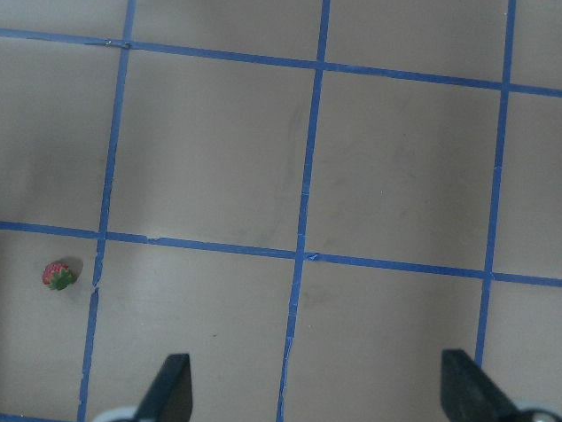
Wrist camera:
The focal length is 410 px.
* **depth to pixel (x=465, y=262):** 51 cm
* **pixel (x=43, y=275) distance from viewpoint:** 49 cm
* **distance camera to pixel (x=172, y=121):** 50 cm
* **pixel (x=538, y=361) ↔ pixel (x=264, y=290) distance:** 35 cm
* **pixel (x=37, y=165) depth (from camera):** 50 cm
